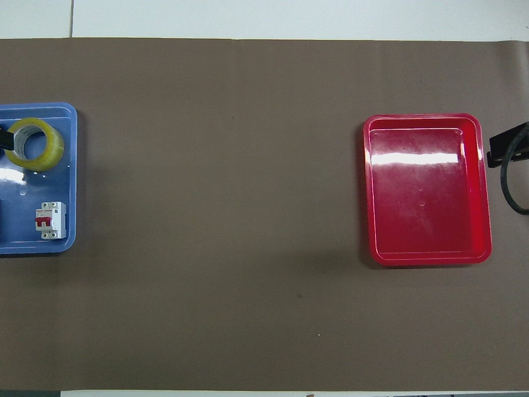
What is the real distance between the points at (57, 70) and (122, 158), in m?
0.26
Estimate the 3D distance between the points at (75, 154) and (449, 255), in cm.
85.5
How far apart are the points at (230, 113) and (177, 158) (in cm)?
16.0
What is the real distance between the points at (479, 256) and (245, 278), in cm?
50.6
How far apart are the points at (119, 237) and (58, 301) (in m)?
0.18
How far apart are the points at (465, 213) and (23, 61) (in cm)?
107.0
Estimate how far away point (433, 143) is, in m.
0.87
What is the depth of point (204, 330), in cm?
82.5
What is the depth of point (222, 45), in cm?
89.8
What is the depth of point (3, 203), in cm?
84.6
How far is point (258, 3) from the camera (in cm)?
91.6
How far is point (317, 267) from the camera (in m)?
0.84
